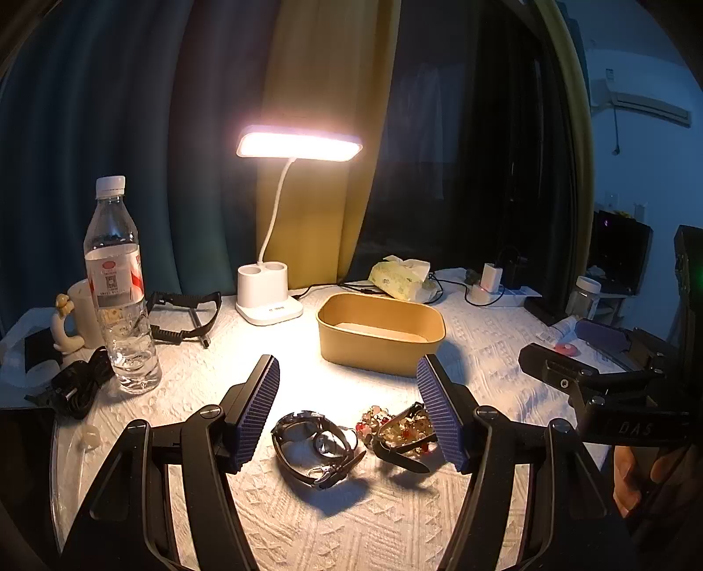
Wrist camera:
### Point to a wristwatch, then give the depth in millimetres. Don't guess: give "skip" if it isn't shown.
(319, 444), 205 millimeters

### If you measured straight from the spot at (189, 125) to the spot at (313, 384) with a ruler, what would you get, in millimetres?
approx. 436 millimeters

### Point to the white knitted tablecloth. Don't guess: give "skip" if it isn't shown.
(352, 518)

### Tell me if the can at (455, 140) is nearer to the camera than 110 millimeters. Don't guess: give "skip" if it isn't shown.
skip

